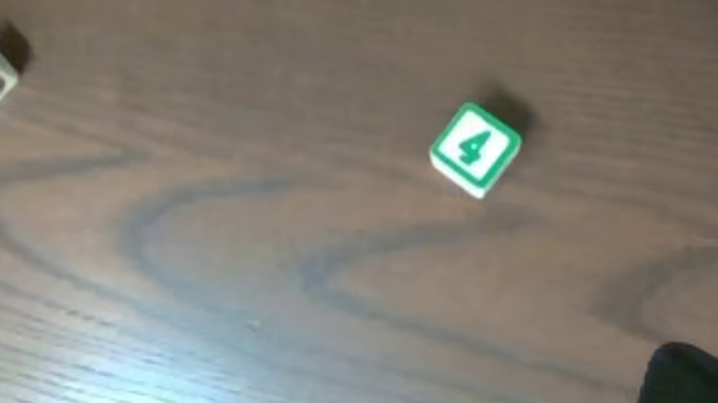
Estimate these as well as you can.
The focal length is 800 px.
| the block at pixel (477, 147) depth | 0.35 m |
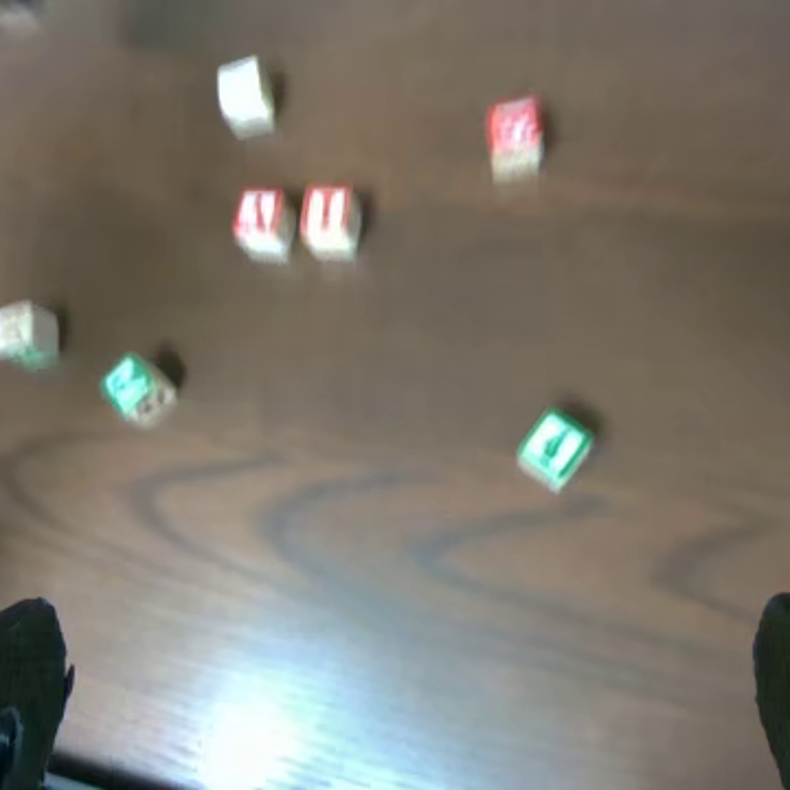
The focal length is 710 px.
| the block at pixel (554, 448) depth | 0.38 m |
